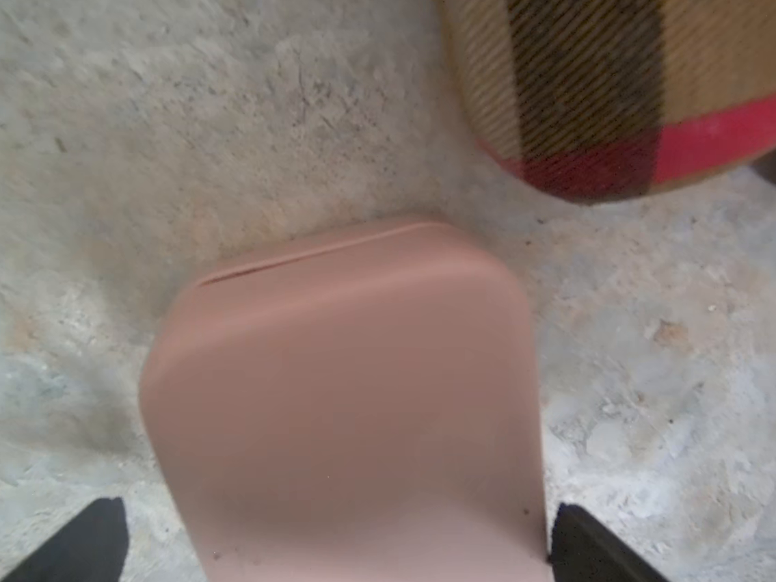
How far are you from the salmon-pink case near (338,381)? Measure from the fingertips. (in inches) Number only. 1.5
